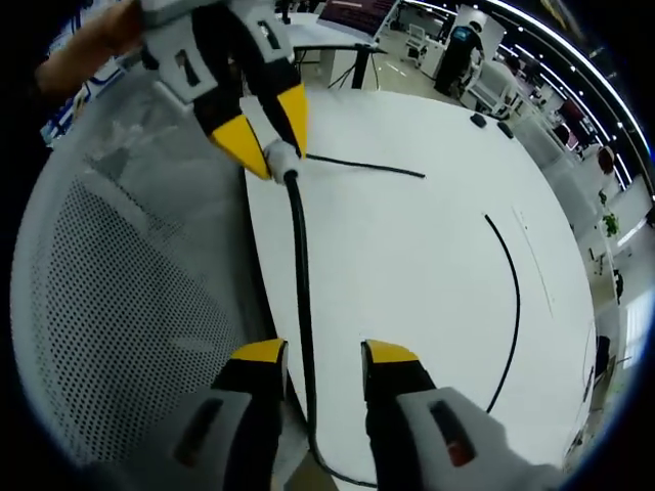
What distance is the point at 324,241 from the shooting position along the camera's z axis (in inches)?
10.89

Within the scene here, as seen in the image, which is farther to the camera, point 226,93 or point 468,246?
point 468,246

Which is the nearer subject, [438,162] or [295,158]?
[295,158]

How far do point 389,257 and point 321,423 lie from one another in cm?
22.6

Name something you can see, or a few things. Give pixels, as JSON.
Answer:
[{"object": "black cable", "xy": [300, 265]}]

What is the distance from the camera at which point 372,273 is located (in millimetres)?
267

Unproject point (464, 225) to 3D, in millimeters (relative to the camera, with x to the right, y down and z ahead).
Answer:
(239, -40, 325)

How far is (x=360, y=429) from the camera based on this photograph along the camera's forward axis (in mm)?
183

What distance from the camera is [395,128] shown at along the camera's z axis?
0.411 m

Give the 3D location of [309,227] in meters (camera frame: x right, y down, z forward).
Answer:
(-0.024, -0.027, 0.282)

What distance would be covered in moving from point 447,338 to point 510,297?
17.5 centimetres

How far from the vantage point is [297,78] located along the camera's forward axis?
10.3cm

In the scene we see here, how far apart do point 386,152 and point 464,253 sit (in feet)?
0.745

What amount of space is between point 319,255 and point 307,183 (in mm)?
115

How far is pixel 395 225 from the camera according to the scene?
0.302 metres

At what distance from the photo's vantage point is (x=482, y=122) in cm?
52.8

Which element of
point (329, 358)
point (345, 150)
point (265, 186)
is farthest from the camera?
point (345, 150)

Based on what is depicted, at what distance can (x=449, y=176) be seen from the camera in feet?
1.223
